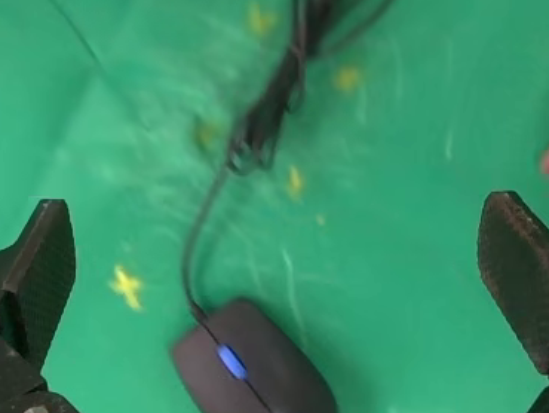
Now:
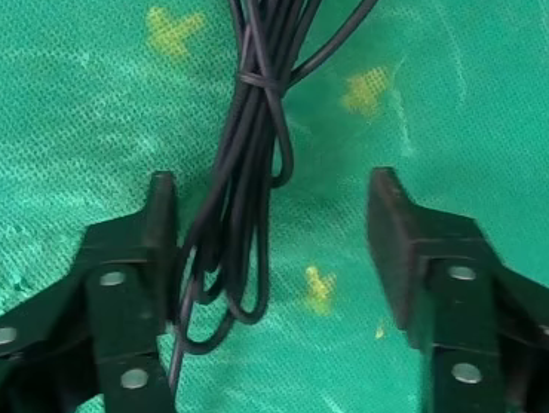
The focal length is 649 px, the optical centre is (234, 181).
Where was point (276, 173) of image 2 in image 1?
[291, 104]
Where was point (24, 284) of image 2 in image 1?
[151, 129]
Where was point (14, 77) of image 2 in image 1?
[176, 18]
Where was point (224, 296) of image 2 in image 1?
[244, 168]
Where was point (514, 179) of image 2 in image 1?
[414, 154]
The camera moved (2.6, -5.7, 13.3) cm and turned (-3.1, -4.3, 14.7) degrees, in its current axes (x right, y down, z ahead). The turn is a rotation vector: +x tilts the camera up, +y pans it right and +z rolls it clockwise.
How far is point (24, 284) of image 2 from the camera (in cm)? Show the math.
In image 1: (151, 129)
Lens distortion: small
Without the rotation = (151, 129) rotated by (3.1, 4.3, -14.7) degrees = (184, 111)
Parallax in y = 111 - 284 = -173 px
Pixels from centre = 111 - 181 = -70 px
Depth = (focal length * move down - pixels from centre * move ahead) / parallax = (649 * (-5.7) - (-70) * 13.3) / (-173) = (-3699.3 - (-931)) / (-173) = -2768.3 / (-173) = 16.0 cm
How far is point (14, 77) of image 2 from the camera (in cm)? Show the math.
In image 1: (176, 18)
Lens distortion: small
Without the rotation = (176, 18) rotated by (3.1, 4.3, -14.7) degrees = (180, -4)
Parallax in x = 180 - 14 = 166 px
Pixels from centre = 180 - 234 = -54 px
Depth = (focal length * move right - pixels from centre * move ahead) / parallax = (649 * 2.6 - (-54) * 13.3) / 166 = (1687.4 - (-718.2)) / 166 = 2405.6 / 166 = 14.5 cm
